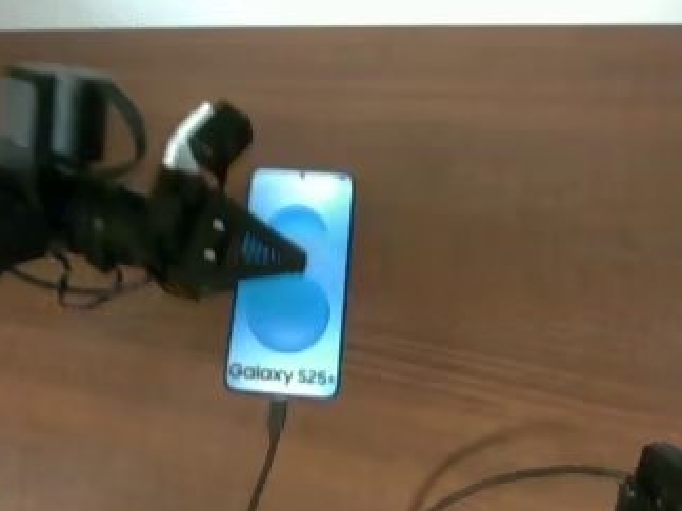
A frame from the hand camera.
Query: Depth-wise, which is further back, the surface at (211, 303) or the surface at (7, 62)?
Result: The surface at (7, 62) sits farther back.
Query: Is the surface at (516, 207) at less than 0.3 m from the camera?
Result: No.
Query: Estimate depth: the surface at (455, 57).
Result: Approximately 0.71 m.
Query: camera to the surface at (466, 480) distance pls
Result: The depth is 0.47 m.
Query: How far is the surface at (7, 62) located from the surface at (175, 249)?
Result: I'd say 0.61 m.
